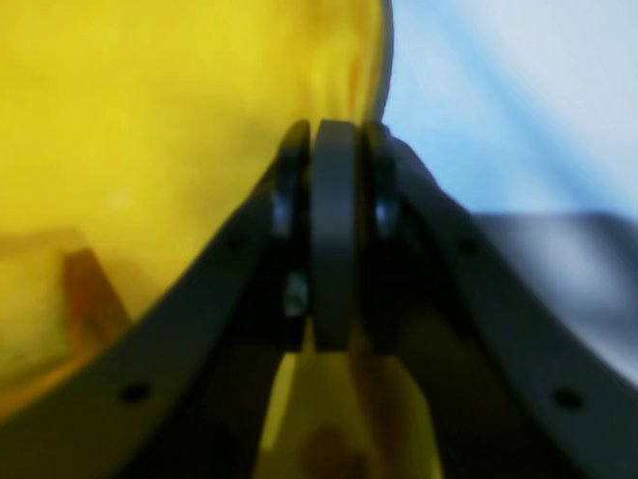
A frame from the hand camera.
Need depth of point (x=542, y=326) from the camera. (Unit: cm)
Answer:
Around 7 cm.
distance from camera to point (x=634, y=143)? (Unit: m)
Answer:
Approximately 0.10 m.
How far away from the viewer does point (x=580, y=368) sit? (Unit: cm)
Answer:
About 6 cm from the camera.
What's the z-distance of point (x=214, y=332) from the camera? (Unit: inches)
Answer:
Point (x=214, y=332) sits about 3 in away.
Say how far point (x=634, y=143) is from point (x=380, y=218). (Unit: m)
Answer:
Straight line: 0.06 m.
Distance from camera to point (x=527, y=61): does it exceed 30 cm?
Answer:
No.
